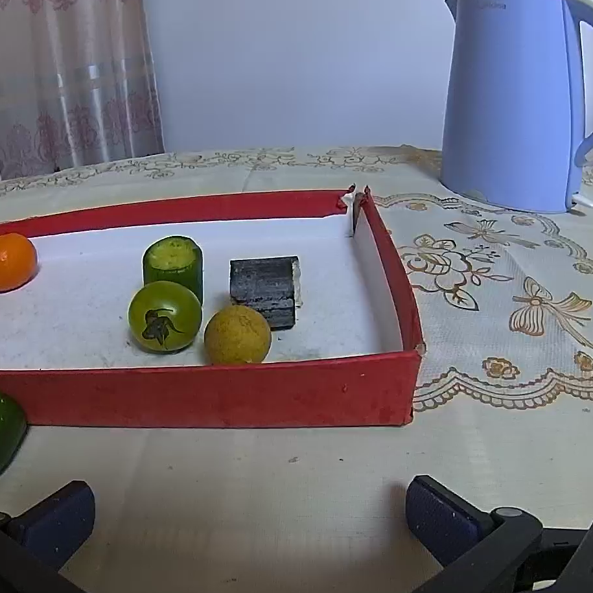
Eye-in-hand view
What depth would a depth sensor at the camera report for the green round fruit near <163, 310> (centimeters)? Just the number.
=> 21.4
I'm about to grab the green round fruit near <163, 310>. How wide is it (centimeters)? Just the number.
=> 3.4
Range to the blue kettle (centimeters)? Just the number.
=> 36.7
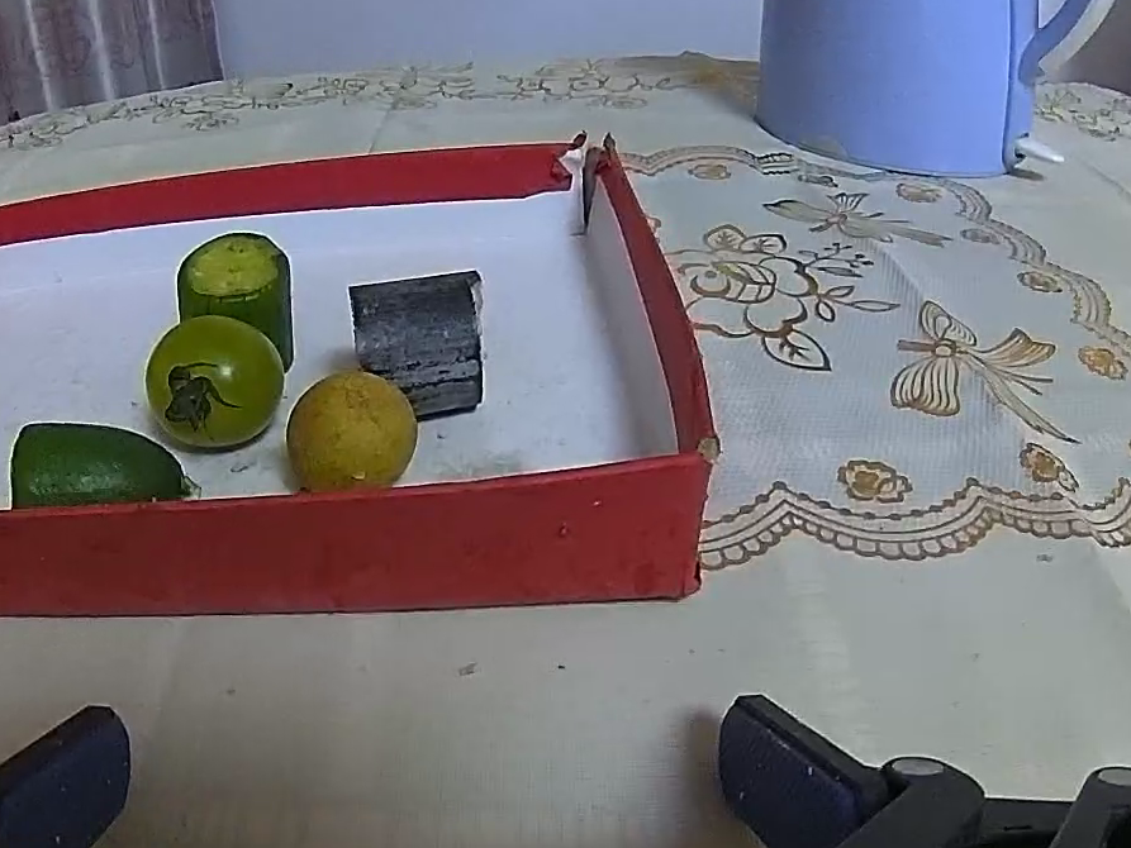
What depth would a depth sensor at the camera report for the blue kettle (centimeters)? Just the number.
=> 37.3
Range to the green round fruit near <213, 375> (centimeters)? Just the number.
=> 21.9
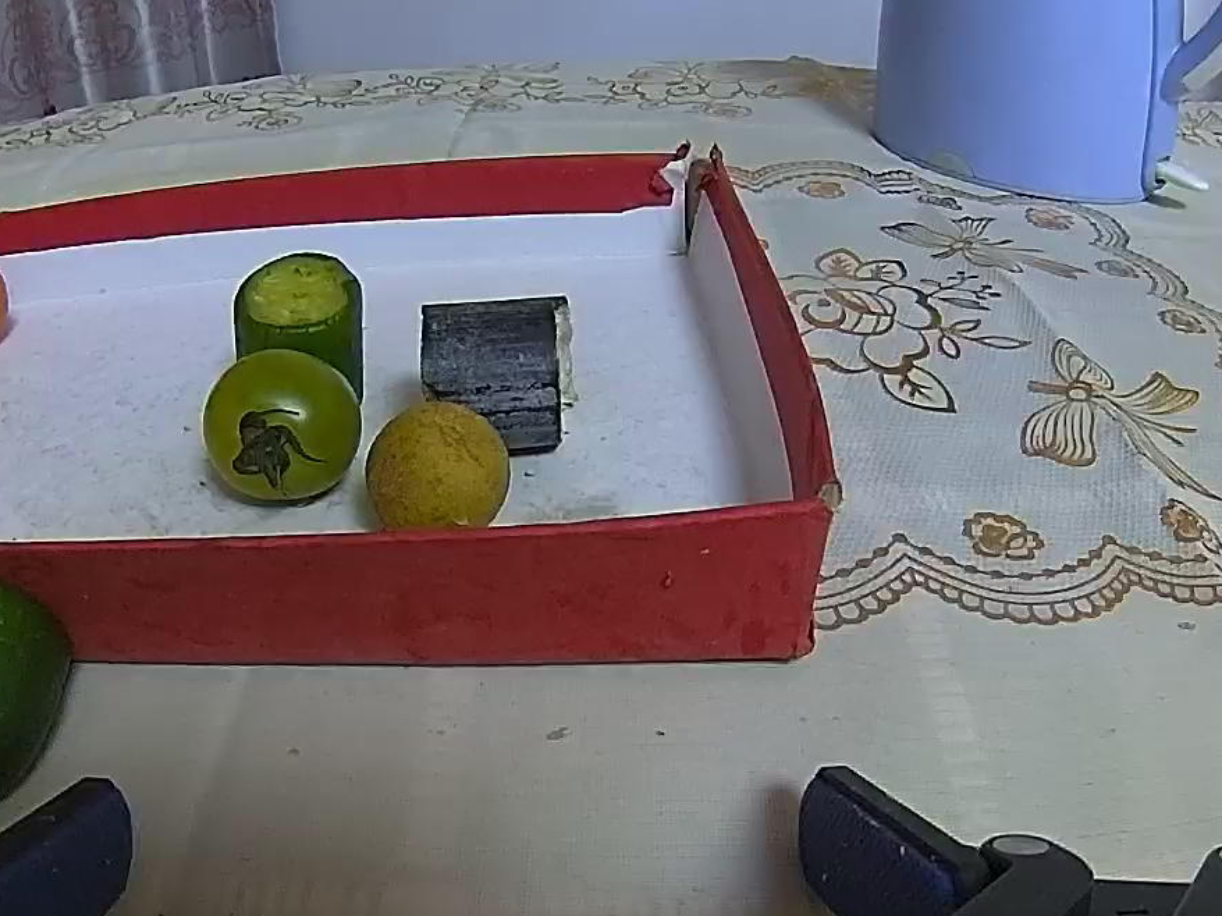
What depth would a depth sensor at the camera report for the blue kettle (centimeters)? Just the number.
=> 36.7
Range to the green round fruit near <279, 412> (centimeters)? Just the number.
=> 21.4
